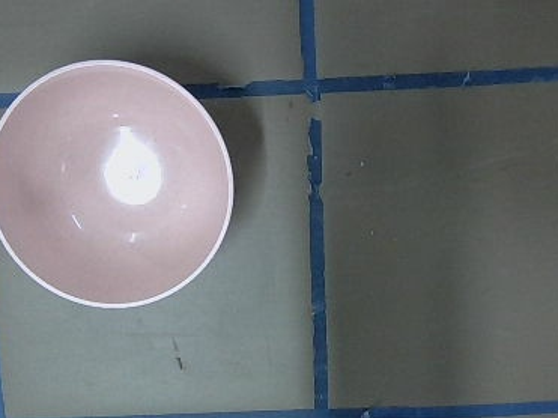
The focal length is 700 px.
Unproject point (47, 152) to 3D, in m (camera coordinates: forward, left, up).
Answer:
(0.454, 0.152, 0.037)

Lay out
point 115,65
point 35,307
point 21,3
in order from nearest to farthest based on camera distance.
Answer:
point 115,65 < point 21,3 < point 35,307

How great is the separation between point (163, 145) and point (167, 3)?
94 millimetres

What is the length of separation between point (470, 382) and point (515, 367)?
0.111ft

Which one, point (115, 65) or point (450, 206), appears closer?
point (115, 65)

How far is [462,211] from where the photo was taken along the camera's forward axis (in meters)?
0.488

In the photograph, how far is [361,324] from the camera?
0.500 m

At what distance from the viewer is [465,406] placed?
0.509m

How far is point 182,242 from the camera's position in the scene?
46.2 cm

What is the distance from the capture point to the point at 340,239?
49.1 cm

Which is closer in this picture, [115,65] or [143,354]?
[115,65]

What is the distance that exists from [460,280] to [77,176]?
277mm

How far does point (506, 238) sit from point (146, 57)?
10.95 inches

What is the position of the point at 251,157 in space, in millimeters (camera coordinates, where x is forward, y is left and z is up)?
(483, 19, 36)

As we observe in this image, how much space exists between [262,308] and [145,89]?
6.89 inches

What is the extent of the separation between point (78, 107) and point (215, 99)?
9.1 cm

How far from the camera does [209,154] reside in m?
0.448

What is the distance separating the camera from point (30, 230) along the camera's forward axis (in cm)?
43.9

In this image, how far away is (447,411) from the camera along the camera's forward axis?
1.673ft

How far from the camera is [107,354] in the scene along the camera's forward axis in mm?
503

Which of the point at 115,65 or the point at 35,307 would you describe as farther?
the point at 35,307

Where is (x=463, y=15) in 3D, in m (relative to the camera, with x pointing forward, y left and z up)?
(0.469, -0.123, 0.128)

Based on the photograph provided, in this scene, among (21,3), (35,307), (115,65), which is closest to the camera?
(115,65)
